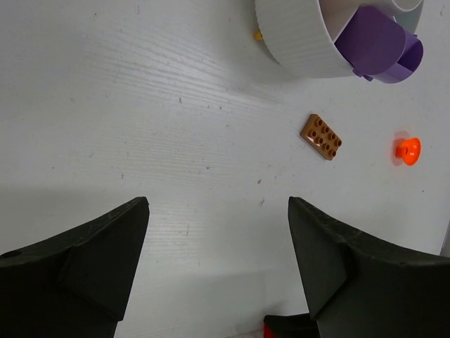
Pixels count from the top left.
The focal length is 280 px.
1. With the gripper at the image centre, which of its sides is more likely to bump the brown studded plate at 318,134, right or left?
Right.
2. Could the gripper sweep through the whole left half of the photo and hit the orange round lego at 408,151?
No.
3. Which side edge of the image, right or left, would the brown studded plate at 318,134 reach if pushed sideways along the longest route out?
Left.
